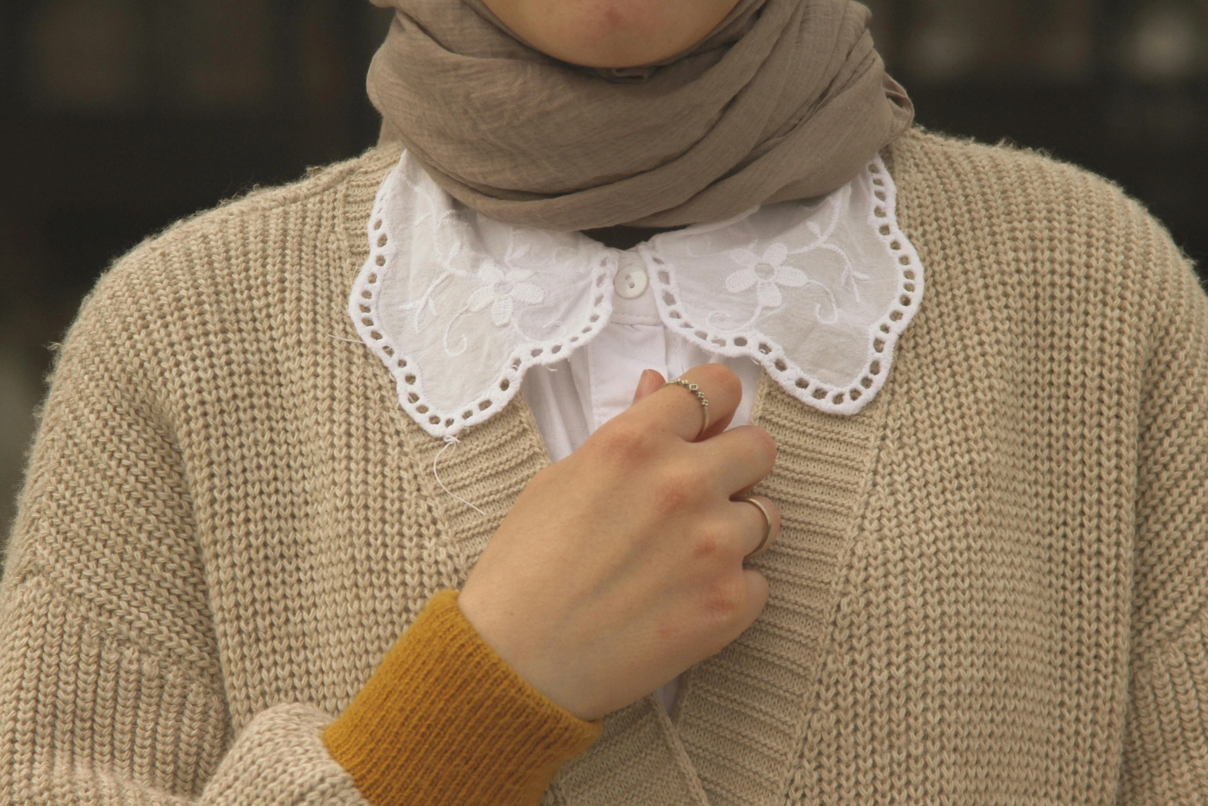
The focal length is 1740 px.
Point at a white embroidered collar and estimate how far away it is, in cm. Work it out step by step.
Location: (696, 273)
Opposite edges: (348, 307), (918, 288)
Size in the image = √((918 − 348)² + (307 − 288)²) = 570 px
Real size ≈ 20.5 cm
Depth = focal length × real size ÷ size in the image = 1740 × 20.5 ÷ 570 = 62.6 cm
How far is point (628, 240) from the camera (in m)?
0.649
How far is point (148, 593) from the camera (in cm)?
61.5
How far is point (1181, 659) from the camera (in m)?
0.606
